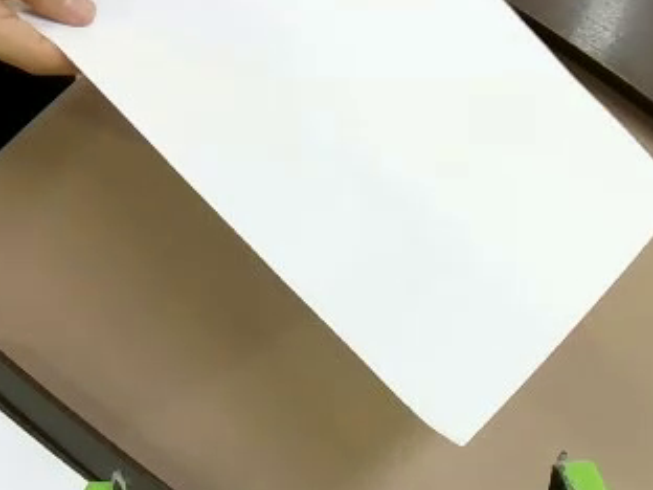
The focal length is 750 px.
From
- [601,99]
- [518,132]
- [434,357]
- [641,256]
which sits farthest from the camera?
[601,99]

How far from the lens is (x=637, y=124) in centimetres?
58.1

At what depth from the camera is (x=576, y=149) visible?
1.185 ft

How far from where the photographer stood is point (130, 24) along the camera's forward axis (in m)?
0.317

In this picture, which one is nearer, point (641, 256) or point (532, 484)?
point (532, 484)

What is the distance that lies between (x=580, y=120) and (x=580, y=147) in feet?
0.051

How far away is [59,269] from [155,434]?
4.47 inches

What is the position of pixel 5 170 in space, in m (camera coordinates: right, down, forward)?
(-0.201, -0.048, 0.442)

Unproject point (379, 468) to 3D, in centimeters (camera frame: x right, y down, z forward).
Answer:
(3.0, 12.5, 41.1)

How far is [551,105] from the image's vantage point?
365mm

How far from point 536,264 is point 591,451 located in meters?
0.175

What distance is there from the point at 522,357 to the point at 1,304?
28.6 centimetres

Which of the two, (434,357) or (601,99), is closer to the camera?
(434,357)

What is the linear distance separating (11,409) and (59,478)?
4.6 cm

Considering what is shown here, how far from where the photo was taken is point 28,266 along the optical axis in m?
0.419

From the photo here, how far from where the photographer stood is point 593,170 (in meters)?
0.360

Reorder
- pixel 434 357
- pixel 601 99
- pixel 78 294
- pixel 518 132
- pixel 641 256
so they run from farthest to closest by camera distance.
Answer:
pixel 601 99 → pixel 641 256 → pixel 78 294 → pixel 518 132 → pixel 434 357

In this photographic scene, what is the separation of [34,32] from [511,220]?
23.0 centimetres

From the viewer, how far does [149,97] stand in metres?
0.309

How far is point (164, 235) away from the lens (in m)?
0.446

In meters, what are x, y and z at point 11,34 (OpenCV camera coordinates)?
(-0.135, -0.092, 0.298)

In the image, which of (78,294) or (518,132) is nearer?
(518,132)

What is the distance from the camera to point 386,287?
31.5cm
